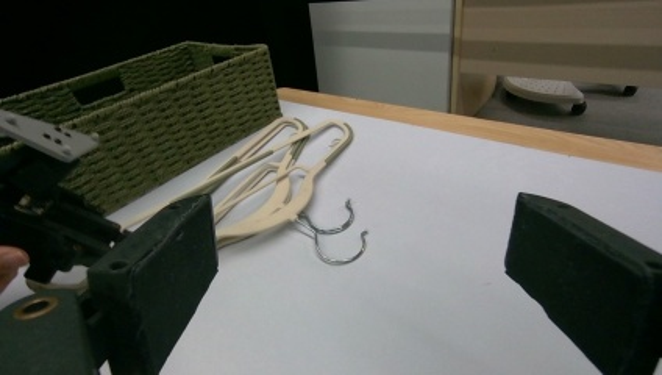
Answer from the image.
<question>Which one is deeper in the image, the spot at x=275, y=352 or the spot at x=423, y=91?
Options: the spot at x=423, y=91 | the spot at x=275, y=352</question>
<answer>the spot at x=423, y=91</answer>
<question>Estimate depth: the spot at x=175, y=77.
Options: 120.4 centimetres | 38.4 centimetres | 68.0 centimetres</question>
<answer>68.0 centimetres</answer>
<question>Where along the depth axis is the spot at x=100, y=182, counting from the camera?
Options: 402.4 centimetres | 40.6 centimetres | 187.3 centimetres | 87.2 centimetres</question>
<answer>40.6 centimetres</answer>
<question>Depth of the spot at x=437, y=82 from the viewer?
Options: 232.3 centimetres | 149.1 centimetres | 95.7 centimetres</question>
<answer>149.1 centimetres</answer>
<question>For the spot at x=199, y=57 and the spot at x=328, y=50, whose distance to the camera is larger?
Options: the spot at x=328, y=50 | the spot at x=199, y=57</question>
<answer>the spot at x=328, y=50</answer>
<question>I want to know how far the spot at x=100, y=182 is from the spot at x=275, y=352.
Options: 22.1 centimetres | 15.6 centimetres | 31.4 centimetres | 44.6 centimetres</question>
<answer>31.4 centimetres</answer>
